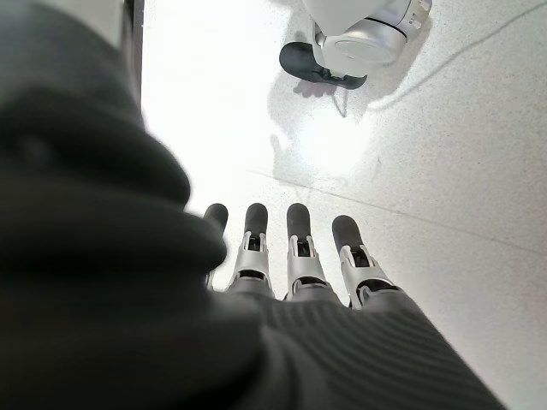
Input: What's the distance to the point at <430, 235> from the camera position? A rough figure will do. Reply in plain English.
Output: Its depth is about 63 centimetres.
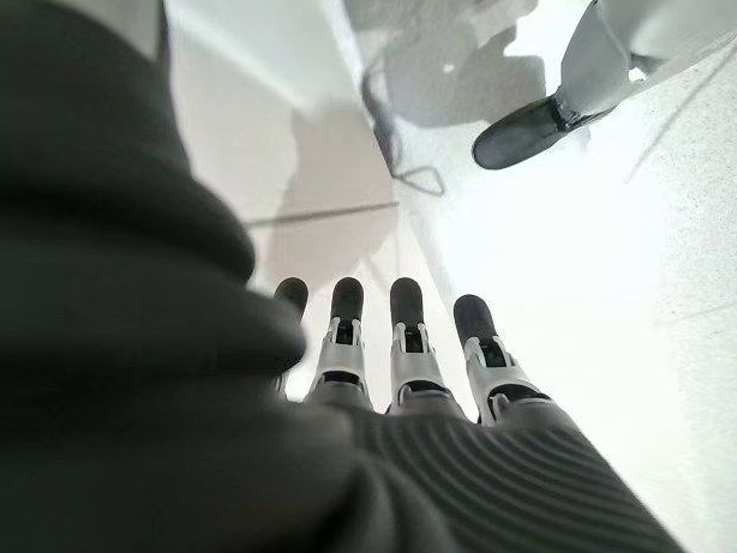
Input: What's the distance to the point at <57, 503> from the camera position? A rough figure will do. Reply in plain English.
Output: Its depth is about 3 centimetres.
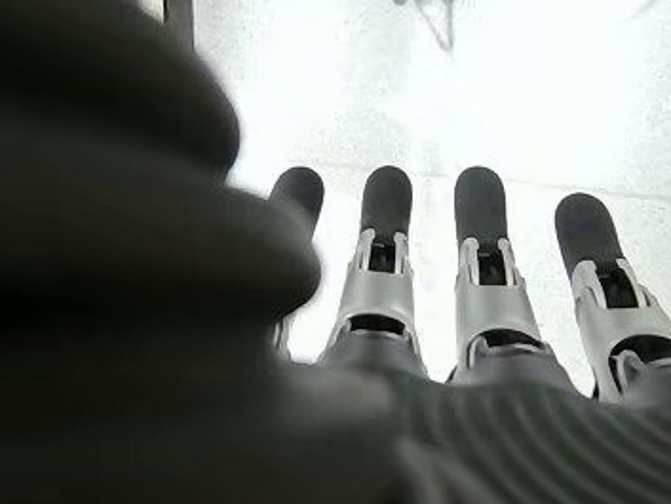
Input: What's the distance to the point at <440, 92> from the camera position? A rough figure will do. Reply in plain English.
Output: Its depth is about 55 centimetres.
